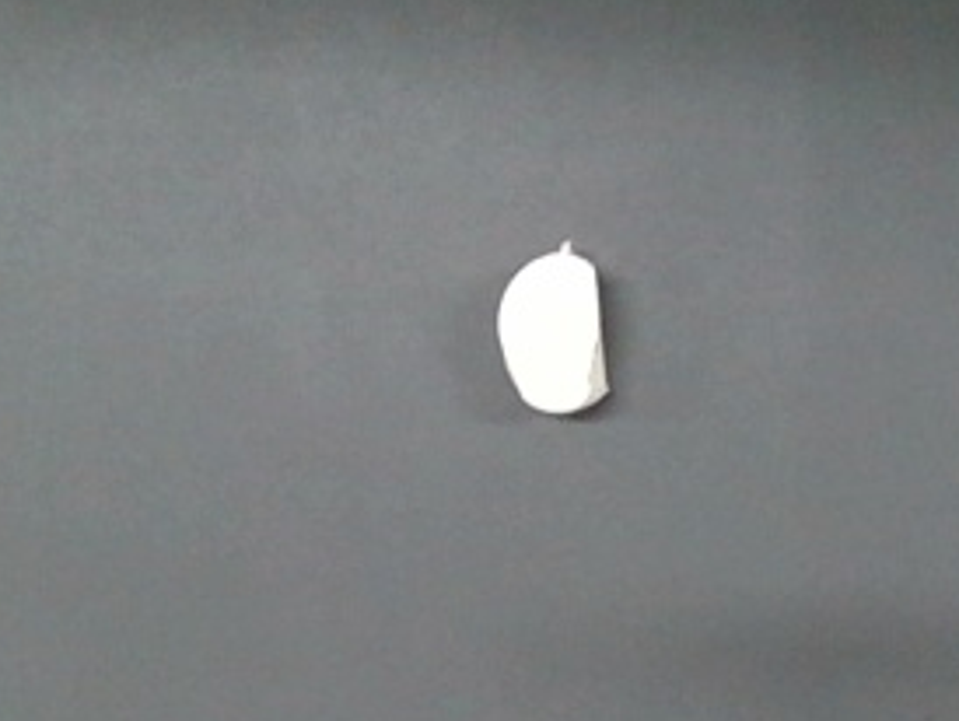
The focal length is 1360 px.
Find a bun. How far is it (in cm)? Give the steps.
Position in the image: (554, 330)
Opposite edges: (542, 253), (559, 413)
Apparent size = √((559 − 542)² + (413 − 253)²) = 161 px
Physical size ≈ 6.6 cm
Distance = focal length × physical size ÷ apparent size = 1360 × 6.6 ÷ 161 = 55.8 cm
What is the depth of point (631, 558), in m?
0.587
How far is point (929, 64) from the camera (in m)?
0.553
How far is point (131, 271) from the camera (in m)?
0.567
